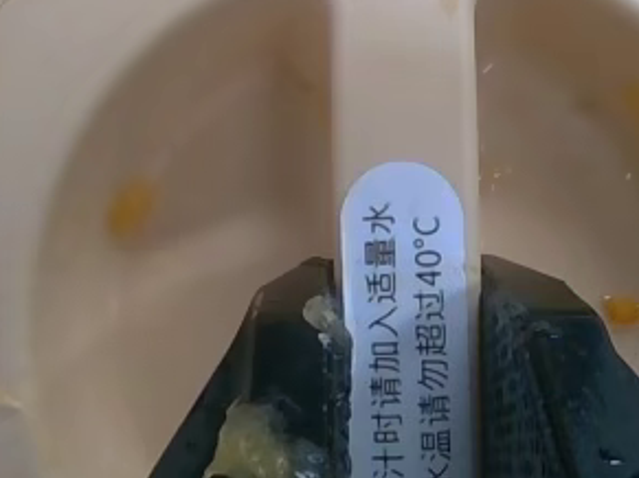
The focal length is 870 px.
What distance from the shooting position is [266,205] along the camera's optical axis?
0.363ft

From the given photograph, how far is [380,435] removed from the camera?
8.8cm

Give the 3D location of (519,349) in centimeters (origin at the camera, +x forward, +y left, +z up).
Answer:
(7.7, -1.8, -1.0)

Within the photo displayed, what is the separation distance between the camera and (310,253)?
0.11 meters

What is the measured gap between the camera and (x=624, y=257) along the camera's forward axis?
0.366 feet

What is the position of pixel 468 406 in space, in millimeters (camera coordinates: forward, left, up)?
(89, -15, -17)

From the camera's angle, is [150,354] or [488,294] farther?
[150,354]

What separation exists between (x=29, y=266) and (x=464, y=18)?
58 mm

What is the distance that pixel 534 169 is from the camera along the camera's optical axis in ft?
0.37

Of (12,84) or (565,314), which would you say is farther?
(12,84)

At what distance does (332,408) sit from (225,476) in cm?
1.1

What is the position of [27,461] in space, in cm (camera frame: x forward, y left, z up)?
(9.8, 3.3, -2.5)

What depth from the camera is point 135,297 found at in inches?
4.44

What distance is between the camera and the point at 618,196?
0.367ft

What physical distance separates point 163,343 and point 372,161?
0.04m

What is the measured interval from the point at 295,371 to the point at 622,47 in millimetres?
61

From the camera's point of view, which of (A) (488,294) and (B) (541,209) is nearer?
(A) (488,294)

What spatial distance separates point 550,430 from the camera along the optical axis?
0.224 ft

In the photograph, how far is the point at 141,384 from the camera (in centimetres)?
11.2

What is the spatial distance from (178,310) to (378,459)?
1.48 inches
